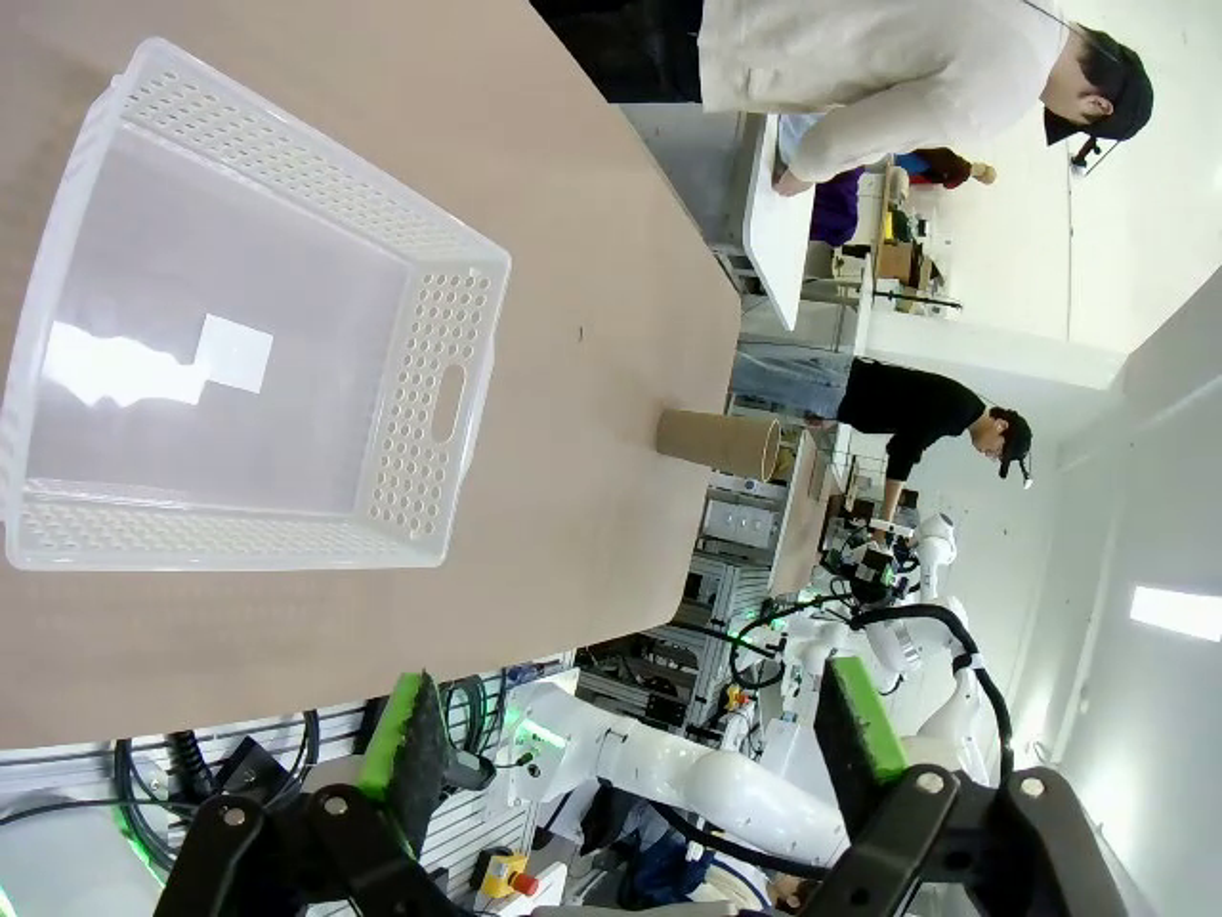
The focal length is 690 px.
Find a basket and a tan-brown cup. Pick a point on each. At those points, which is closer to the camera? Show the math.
Basket: pixel (252, 367), depth ~ 36.2 cm
Tan-brown cup: pixel (728, 444), depth ~ 92.2 cm
Compare the depths: 36.2 < 92.2
Closer: basket
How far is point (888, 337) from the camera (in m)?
3.519
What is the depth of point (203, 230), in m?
0.310
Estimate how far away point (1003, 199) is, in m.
3.263
